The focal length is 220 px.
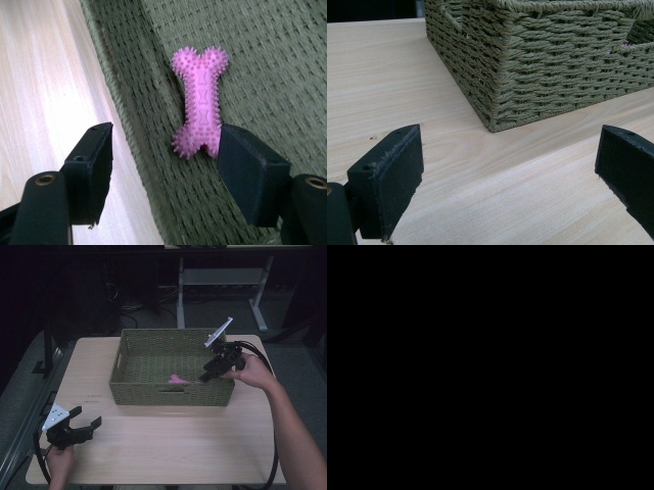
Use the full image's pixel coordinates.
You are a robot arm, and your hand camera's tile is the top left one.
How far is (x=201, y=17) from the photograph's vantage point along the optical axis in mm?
277

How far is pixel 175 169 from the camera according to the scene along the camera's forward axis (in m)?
0.232

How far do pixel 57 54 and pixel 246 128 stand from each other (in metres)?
0.253

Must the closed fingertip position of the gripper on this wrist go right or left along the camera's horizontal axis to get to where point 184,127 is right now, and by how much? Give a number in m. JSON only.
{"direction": "right", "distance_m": 0.021}

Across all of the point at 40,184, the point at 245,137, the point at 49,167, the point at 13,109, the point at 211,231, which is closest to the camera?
the point at 40,184

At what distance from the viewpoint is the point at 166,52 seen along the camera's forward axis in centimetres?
26.8

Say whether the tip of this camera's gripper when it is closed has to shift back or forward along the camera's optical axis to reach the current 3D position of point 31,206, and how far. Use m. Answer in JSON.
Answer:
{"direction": "back", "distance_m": 0.059}

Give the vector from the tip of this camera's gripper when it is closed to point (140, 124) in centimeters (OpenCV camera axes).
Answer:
(-2.5, -0.5, 13.5)

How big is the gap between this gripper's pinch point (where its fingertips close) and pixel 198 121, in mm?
109

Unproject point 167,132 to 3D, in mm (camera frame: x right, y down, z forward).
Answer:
(3, 11, 243)

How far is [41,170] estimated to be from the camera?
250 mm

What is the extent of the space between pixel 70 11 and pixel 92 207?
12.41 inches

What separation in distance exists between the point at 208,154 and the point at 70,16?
0.261m

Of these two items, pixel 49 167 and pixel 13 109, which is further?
pixel 13 109

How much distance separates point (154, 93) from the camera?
0.842 feet

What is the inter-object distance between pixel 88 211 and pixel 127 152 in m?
0.176

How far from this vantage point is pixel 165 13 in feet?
0.928

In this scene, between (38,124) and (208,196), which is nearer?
(208,196)

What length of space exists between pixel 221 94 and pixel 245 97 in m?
0.026

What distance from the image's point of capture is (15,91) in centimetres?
27.9

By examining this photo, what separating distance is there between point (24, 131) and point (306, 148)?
1.034ft

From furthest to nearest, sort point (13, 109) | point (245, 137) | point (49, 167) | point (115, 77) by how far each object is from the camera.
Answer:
1. point (13, 109)
2. point (49, 167)
3. point (115, 77)
4. point (245, 137)

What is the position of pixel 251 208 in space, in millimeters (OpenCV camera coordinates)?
(30, 29, 78)

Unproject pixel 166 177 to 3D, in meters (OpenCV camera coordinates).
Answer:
(0.002, 0.057, 0.231)

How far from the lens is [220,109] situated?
0.249m

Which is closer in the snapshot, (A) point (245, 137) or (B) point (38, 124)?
(A) point (245, 137)

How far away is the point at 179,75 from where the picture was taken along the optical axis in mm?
250
